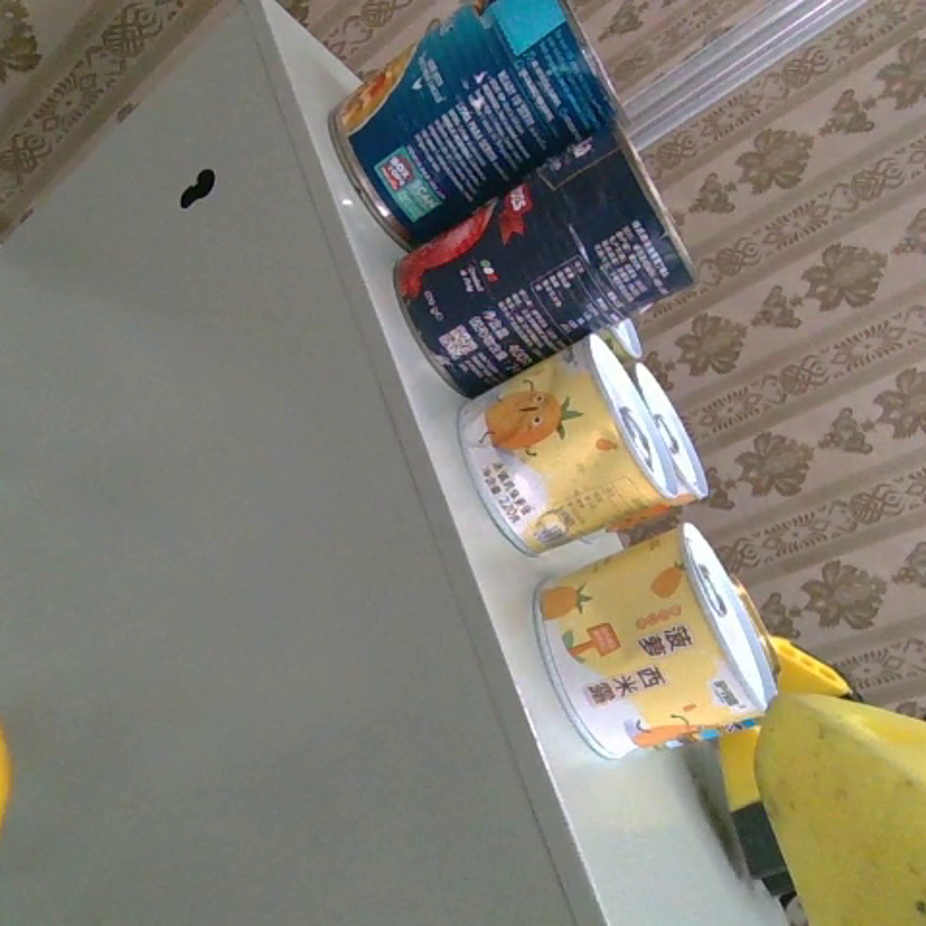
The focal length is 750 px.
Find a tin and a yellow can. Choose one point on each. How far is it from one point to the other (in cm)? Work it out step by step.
Tin: at (504, 85), depth: about 30.3 cm
Yellow can: at (654, 654), depth: about 26.6 cm
Offset in the image plane: about 22.6 cm
Depth offset = 30.3 - 26.6 = 3.7 cm
Distance = sqrt(offset in the image plane^2 + depth offset^2) = sqrt(22.6^2 + 3.7^2) = 22.9 cm
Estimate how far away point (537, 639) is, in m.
0.28
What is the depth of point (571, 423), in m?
0.28
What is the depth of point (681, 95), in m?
0.79
